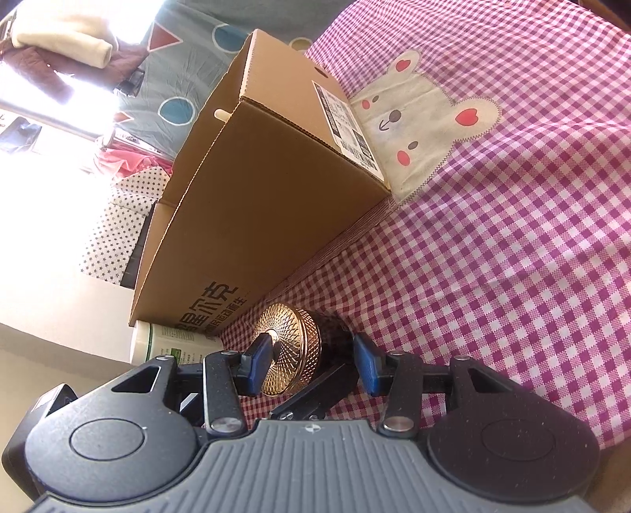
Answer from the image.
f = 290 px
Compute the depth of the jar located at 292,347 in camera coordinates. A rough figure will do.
approx. 132 mm

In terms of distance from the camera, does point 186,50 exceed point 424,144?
yes

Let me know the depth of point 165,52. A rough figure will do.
approx. 1049 mm

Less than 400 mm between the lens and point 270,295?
yes

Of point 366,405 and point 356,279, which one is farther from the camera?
point 356,279

